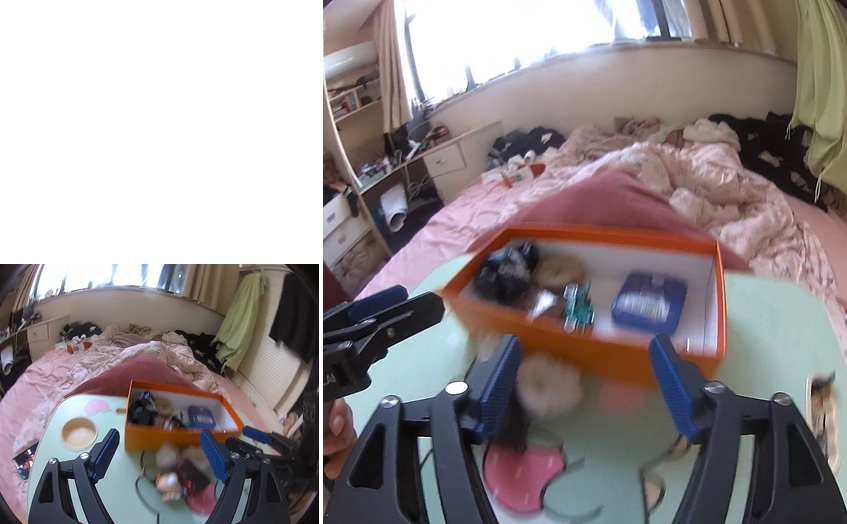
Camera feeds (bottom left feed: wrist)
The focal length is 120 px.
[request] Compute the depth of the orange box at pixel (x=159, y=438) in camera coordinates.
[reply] 17.0 cm or so.
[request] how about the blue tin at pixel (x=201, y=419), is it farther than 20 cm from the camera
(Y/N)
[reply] Y.
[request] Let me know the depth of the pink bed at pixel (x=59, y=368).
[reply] Depth: 60.0 cm.
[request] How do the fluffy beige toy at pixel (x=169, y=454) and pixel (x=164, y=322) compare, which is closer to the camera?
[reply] The fluffy beige toy at pixel (x=169, y=454), by the look of it.
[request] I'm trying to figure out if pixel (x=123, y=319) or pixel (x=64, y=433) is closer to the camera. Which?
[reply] Pixel (x=64, y=433), I think.
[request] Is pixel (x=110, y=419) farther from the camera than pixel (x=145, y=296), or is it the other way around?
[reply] Looks like pixel (x=145, y=296).
